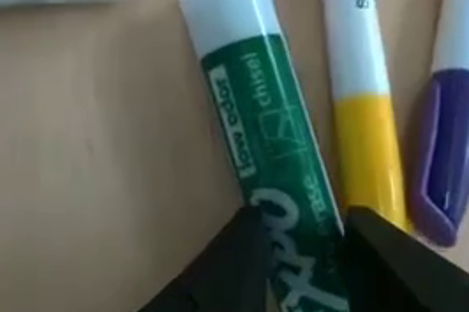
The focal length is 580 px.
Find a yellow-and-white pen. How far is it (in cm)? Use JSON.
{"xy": [358, 92], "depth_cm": 10.4}
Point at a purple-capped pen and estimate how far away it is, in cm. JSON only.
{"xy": [454, 92], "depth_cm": 10.9}
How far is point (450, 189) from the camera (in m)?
0.106
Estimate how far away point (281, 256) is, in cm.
9.7
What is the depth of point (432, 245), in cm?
11.2
